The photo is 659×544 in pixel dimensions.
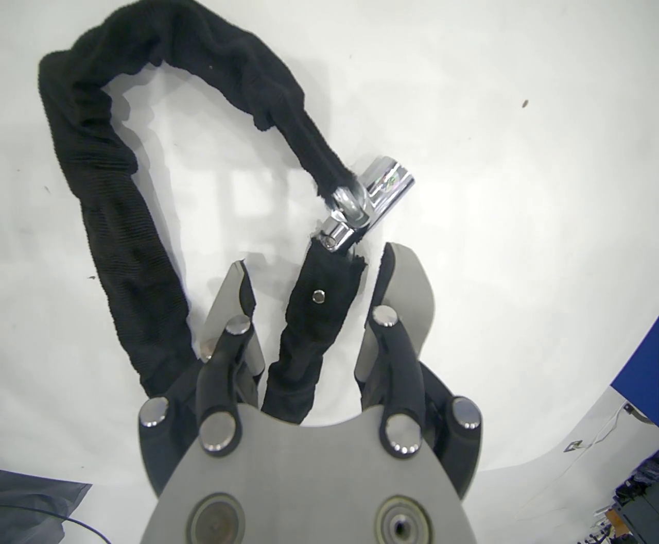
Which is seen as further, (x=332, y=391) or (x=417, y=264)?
(x=332, y=391)

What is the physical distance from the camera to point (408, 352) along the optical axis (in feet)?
0.237

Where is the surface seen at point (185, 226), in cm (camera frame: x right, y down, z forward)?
(-6.8, -1.7, 12.4)

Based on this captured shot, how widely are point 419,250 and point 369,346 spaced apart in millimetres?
81

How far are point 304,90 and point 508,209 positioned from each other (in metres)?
0.127

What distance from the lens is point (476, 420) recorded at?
0.063m

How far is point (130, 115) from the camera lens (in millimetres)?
103

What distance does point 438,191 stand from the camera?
0.129 meters

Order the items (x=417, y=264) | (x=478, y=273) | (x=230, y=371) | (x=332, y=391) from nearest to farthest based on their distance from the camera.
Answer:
(x=230, y=371), (x=417, y=264), (x=478, y=273), (x=332, y=391)

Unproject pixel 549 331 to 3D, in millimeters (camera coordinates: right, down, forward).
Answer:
(179, 55, 181)

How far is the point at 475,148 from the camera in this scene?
0.400 ft

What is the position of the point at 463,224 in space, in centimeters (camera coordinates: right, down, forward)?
(8.1, -2.1, 13.8)

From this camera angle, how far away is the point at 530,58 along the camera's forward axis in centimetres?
10.7

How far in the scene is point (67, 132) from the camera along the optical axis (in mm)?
87

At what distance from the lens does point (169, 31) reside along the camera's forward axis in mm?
76

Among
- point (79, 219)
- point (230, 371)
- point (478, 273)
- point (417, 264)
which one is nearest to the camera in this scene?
point (230, 371)

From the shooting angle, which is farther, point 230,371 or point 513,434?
point 513,434

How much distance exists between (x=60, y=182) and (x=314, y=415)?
213 mm

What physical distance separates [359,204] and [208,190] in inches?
2.90

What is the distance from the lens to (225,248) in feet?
0.428

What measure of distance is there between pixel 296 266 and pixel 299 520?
0.346ft

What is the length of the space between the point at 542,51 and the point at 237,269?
18.0 cm
